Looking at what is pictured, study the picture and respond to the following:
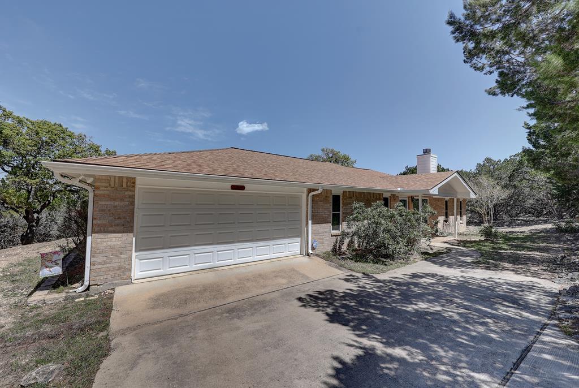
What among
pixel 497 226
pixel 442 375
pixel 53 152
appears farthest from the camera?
pixel 497 226

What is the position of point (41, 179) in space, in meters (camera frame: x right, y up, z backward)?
(-14.70, 0.89, -13.20)

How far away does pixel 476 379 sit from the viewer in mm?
2725

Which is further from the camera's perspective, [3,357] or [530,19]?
[530,19]

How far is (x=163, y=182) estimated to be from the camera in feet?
20.4

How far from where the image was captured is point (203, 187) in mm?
6879

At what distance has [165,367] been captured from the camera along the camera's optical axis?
9.61 ft

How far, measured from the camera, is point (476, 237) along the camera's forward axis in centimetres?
1520

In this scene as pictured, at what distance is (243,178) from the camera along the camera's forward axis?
22.6ft

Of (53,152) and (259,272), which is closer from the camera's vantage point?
(259,272)

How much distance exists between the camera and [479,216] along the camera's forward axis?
80.6ft

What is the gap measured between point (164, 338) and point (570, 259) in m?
13.7

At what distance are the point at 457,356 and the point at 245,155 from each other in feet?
31.7

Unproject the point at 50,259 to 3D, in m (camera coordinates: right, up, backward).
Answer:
(-5.39, -1.48, -5.01)

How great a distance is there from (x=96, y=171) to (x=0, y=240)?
13864 millimetres

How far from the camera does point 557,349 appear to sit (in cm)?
332

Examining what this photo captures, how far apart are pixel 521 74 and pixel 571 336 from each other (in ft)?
30.3

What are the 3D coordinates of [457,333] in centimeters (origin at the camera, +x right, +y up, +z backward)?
(284, -236, -377)

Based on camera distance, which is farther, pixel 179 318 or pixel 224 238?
pixel 224 238

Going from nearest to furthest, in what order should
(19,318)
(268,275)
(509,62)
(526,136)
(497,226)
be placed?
(19,318) < (268,275) < (509,62) < (526,136) < (497,226)

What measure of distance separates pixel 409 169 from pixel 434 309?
45951 mm

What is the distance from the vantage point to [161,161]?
6629 mm

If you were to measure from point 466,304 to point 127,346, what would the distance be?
662 centimetres
